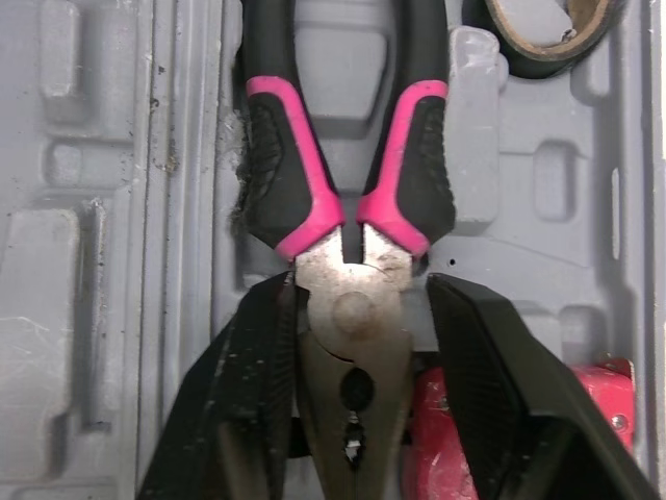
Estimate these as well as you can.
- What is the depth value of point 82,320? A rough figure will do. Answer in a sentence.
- The camera is separated from point 82,320 by 0.10 m.
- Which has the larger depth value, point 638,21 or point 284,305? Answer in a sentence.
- Of the pair point 638,21 and point 284,305, the one farther out is point 638,21.
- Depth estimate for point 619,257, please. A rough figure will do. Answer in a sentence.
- Measured from the camera, point 619,257 is 0.11 m away.
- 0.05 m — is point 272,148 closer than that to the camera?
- No
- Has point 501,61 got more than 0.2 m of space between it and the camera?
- No
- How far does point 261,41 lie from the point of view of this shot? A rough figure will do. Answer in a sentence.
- Along the camera's viewing axis, point 261,41 is 0.10 m out.
